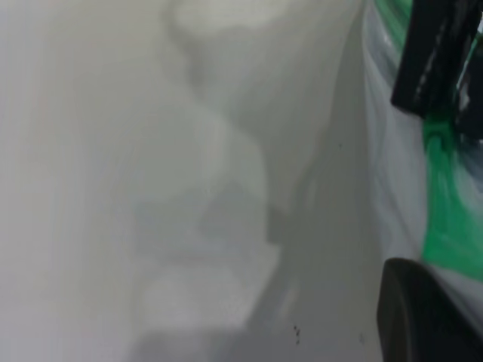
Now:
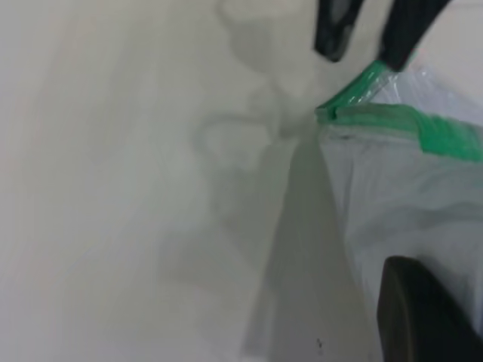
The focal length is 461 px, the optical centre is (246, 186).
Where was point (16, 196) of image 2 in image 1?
out of view
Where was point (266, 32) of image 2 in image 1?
out of view
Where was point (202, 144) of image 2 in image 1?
[145, 82]
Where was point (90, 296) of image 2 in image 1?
[10, 286]
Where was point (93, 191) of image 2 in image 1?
[6, 151]
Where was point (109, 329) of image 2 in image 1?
[36, 325]
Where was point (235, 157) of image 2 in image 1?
[187, 97]
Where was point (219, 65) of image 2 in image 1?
out of view
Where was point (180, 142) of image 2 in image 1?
[116, 80]
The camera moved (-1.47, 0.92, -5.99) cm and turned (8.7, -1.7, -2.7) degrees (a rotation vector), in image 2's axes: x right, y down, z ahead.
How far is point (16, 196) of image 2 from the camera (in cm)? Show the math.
Same point in image 1: out of view, so can't triangulate
Estimated depth ≈ 29.0 cm
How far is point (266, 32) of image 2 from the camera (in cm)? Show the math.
Same point in image 1: out of view, so can't triangulate
Estimated depth ≈ 36.2 cm
